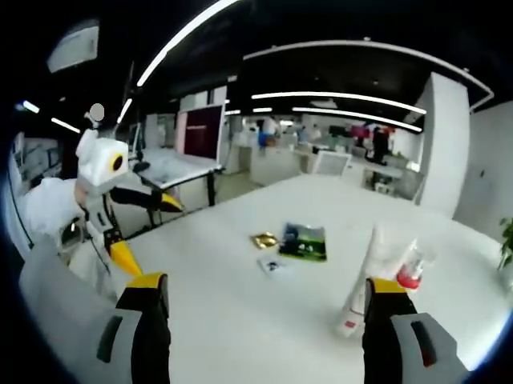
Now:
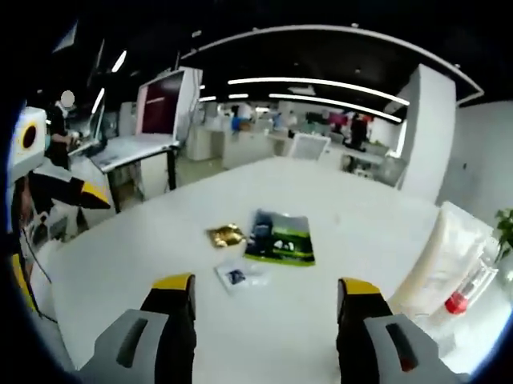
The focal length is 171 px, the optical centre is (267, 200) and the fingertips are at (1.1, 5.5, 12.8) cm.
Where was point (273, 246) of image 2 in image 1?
[298, 248]
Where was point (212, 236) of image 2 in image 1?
[254, 240]
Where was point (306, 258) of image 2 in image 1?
[321, 256]
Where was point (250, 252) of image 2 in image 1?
[282, 251]
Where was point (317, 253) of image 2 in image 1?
[329, 254]
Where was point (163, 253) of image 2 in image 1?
[219, 251]
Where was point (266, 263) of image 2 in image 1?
[293, 259]
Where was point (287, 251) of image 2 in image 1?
[308, 252]
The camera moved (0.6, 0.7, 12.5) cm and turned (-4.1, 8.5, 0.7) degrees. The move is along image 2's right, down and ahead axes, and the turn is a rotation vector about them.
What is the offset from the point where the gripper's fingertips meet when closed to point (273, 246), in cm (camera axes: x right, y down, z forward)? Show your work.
In image 1: (298, 248)
Lens distortion: too large to triangulate
Estimated depth ≈ 29.2 cm
Right of the camera ≈ 1.1 cm
Down from the camera ≈ 8.0 cm
From the fingertips = (right, down, depth) - fingertips = (1.1, 8.0, 29.2) - (1.1, 5.5, 12.8) = (0.0, 2.5, 16.4) cm
If I closed now, would that point be between the fingertips? no
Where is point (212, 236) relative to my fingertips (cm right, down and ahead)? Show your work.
In image 1: (254, 240)
Lens distortion: too large to triangulate
Estimated depth ≈ 29.6 cm
Right of the camera ≈ -10.2 cm
Down from the camera ≈ 6.6 cm
From the fingertips = (right, down, depth) - fingertips = (-10.2, 6.6, 29.6) - (1.1, 5.5, 12.8) = (-11.3, 1.1, 16.8) cm
If I closed now, would that point be between the fingertips? no
